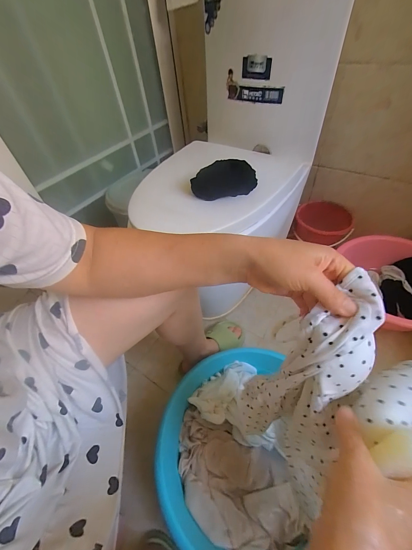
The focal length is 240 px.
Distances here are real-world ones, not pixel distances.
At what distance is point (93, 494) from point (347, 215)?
3.437 feet

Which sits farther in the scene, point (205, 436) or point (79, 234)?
point (205, 436)

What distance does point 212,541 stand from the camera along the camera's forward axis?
0.452 m

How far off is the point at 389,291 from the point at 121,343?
87.0 centimetres

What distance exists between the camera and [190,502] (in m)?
0.486

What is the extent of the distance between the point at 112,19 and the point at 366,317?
1066mm

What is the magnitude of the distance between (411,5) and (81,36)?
35.38 inches

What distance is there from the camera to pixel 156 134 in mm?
1049

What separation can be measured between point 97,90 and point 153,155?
288mm

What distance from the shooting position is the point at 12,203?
204 millimetres

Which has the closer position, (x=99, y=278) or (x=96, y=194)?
(x=99, y=278)

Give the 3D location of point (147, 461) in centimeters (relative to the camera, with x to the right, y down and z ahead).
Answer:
(-15.6, 49.6, 64.0)

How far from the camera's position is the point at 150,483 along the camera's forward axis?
60.8 cm

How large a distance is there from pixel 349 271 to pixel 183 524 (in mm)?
534

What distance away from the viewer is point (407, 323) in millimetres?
673

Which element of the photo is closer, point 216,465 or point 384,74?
point 216,465

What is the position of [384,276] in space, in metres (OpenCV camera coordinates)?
(0.637, 0.005, 0.861)

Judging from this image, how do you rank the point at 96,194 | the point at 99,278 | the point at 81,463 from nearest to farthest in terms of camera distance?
the point at 99,278
the point at 81,463
the point at 96,194

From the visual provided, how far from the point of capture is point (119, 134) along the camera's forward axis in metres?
0.983

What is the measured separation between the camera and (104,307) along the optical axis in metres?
0.335

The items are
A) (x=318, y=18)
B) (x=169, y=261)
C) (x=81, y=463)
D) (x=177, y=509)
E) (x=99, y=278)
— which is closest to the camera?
(x=169, y=261)

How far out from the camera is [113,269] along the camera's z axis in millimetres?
282

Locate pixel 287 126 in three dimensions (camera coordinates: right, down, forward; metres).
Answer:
(0.251, -0.459, 0.747)
